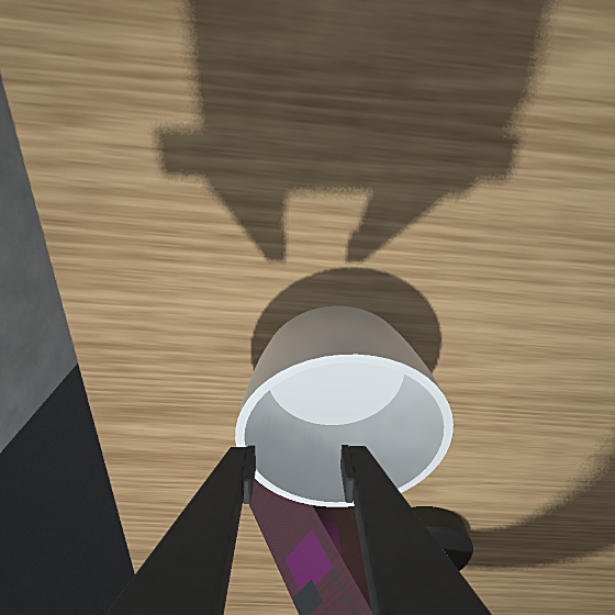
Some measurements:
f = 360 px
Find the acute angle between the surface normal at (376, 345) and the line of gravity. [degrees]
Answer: 86
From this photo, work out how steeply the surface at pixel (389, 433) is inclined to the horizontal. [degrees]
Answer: 80
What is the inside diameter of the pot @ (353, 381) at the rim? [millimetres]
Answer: 100
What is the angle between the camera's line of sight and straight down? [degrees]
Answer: 29
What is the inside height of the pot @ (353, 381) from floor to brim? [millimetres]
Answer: 51
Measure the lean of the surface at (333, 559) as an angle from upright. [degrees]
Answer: 35
